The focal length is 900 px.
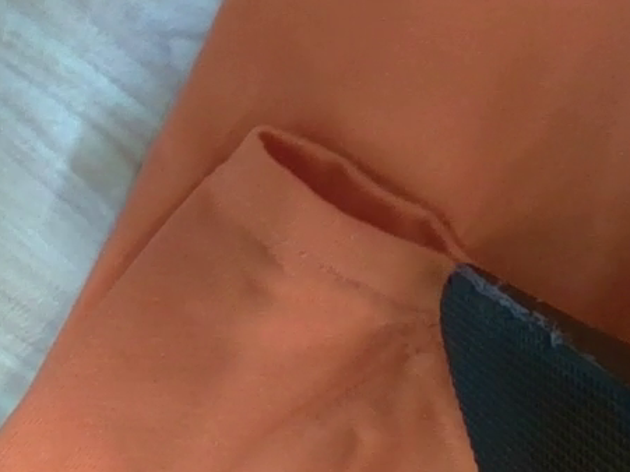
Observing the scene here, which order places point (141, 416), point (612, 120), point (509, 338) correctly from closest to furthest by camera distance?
point (509, 338), point (612, 120), point (141, 416)

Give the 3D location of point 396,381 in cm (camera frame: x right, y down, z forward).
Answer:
(1.4, 2.6, 16.7)

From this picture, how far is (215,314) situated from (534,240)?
0.056 m

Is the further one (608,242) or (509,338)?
(608,242)

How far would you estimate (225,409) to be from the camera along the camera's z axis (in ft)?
0.553

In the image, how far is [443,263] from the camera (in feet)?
0.514

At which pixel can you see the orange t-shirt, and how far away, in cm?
(285, 383), 16.6 cm

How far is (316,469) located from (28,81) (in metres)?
0.092

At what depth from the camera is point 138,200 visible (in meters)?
0.169

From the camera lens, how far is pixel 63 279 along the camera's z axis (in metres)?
0.184

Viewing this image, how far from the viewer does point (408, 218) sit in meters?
0.158

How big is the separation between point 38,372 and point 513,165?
109 millimetres

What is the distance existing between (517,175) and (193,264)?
58 millimetres

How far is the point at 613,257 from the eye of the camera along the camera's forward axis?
158 millimetres

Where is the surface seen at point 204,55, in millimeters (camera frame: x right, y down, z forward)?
(-20, -32, 159)

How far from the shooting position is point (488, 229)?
0.159m

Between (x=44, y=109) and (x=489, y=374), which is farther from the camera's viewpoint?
(x=44, y=109)

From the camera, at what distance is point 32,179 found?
0.580 ft
